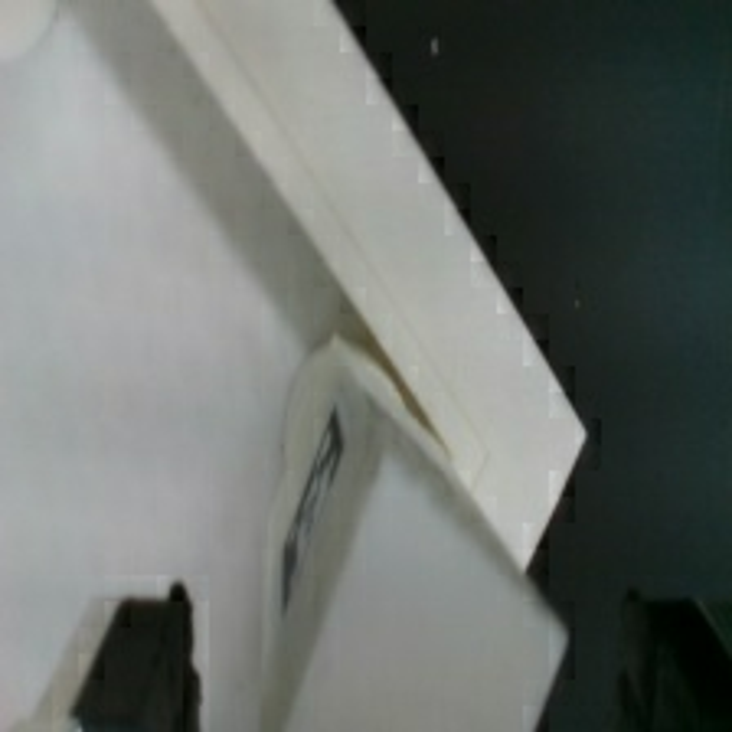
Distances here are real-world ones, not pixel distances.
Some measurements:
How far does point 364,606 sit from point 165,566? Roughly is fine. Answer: around 10 centimeters
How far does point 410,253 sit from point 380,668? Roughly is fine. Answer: around 7 centimeters
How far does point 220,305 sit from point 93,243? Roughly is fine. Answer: around 3 centimeters
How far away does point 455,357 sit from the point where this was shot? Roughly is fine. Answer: around 13 centimeters
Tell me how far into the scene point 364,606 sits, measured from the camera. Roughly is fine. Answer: around 6 centimeters
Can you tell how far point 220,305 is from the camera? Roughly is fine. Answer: around 14 centimeters
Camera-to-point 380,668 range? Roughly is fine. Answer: around 7 centimeters
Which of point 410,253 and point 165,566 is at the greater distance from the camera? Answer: point 165,566
